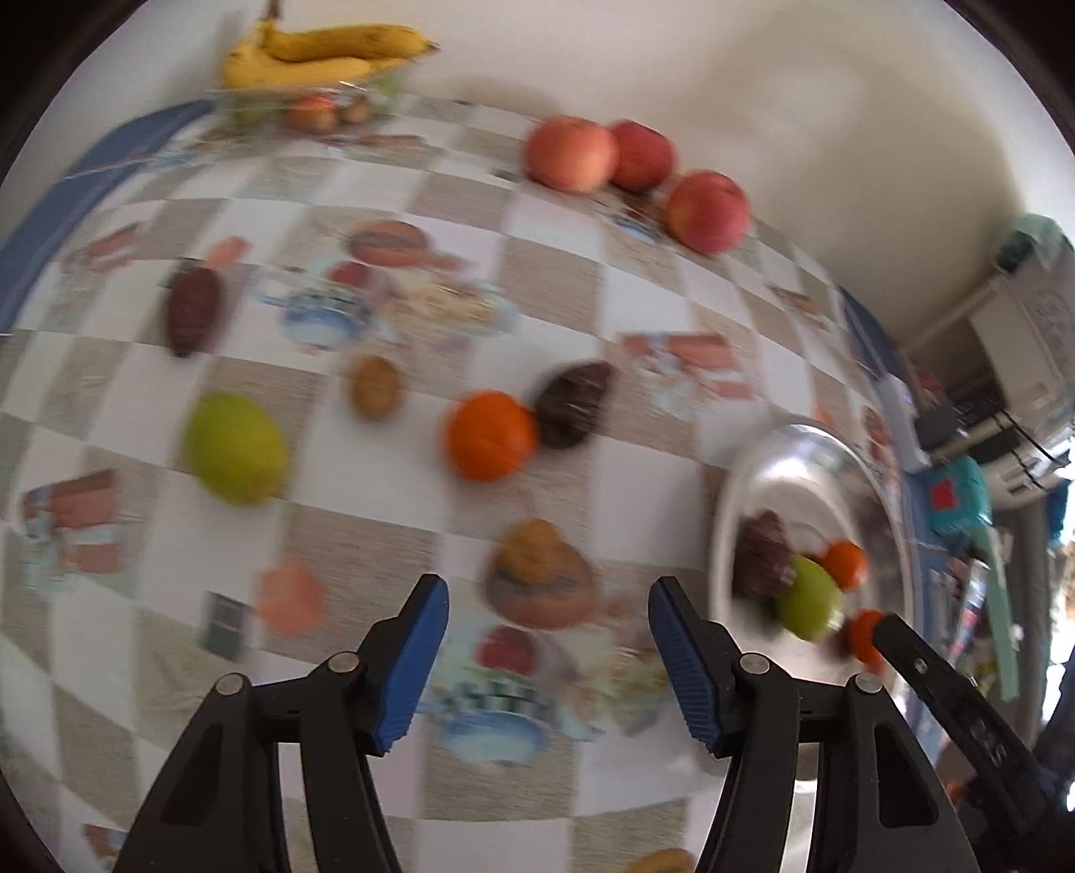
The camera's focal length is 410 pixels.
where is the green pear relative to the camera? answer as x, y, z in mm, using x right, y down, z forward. (-108, -9, 115)
